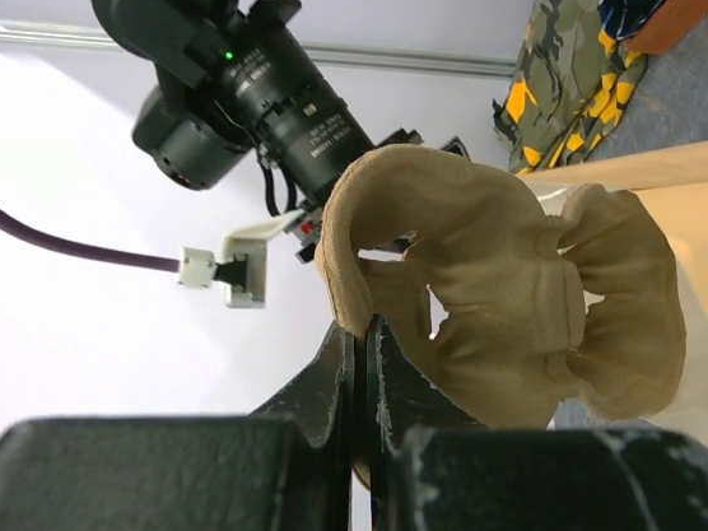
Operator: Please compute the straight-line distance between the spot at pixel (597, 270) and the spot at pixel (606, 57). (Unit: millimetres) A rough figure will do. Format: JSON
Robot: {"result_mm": 540}
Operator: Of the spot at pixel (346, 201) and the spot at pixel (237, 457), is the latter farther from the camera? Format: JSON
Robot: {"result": false}
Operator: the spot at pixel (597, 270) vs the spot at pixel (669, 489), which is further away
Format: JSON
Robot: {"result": "spot at pixel (597, 270)"}
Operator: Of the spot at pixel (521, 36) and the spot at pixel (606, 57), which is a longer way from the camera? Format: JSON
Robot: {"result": "spot at pixel (521, 36)"}
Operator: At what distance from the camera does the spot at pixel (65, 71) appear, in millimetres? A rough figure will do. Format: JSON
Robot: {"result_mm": 843}
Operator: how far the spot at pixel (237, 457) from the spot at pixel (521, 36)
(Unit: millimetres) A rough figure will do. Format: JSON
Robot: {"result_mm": 1011}
